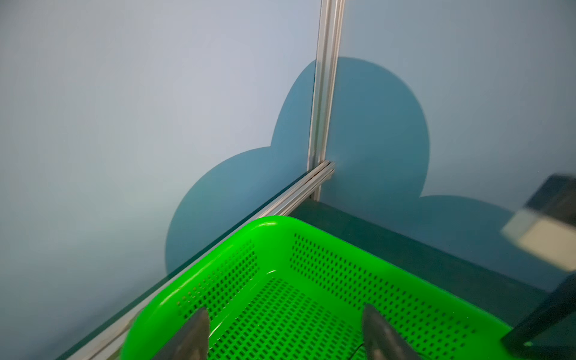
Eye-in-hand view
> Please give distance of the spot at (x=503, y=343) from the spot at (x=163, y=198).
(A) 4.8 centimetres (B) 19.7 centimetres (C) 9.8 centimetres (D) 39.8 centimetres
D
> If I drew a straight line from the spot at (x=106, y=296) to the spot at (x=176, y=169), how long would it be?
(A) 6.3 centimetres (B) 24.5 centimetres (C) 9.9 centimetres (D) 15.6 centimetres
D
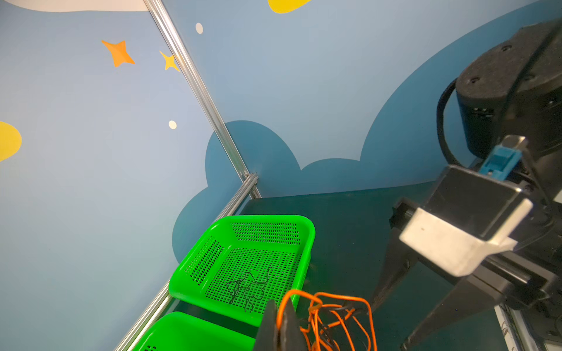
> Please give distance of the spot at (x=132, y=56) from the spot at (x=130, y=35).
(A) 5.4 centimetres (B) 17.5 centimetres (C) 9.7 centimetres
A
> If I drew a straight line from the spot at (x=226, y=259) to the spot at (x=301, y=212), how long would it be?
(A) 18.0 centimetres (B) 28.4 centimetres
B
